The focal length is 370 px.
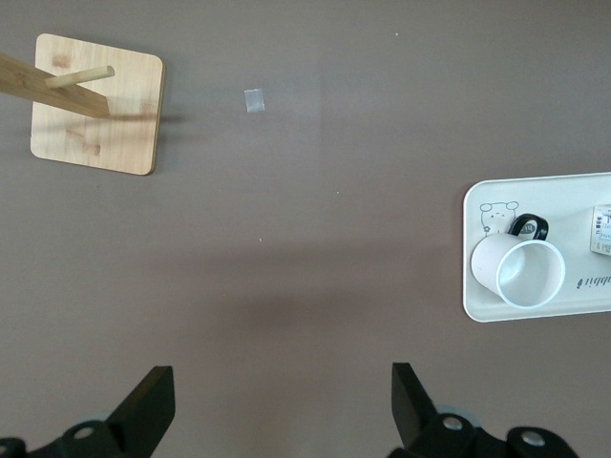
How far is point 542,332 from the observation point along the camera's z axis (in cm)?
59.0

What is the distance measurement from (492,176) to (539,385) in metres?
0.359

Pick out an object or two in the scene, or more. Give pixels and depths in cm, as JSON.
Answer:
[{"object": "thin black handle", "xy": [527, 226], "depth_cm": 55.4}]

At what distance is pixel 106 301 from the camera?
21.23 inches

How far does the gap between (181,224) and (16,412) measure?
386 millimetres

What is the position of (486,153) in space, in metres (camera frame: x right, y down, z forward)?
(0.260, -0.117, 0.538)

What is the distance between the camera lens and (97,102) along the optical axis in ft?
1.516

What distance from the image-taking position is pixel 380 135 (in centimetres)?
52.5

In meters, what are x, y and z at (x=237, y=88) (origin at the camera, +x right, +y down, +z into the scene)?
(-0.097, -0.198, 0.503)

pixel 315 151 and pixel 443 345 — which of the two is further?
pixel 443 345

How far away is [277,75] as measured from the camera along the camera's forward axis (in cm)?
50.4

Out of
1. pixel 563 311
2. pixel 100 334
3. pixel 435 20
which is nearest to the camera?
pixel 435 20

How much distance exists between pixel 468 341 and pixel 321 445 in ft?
0.953

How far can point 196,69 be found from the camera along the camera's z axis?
0.497 meters

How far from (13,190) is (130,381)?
32.0 centimetres

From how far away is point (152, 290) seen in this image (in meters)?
0.541

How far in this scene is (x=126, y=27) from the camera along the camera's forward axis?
483mm

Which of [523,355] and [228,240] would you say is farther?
[523,355]
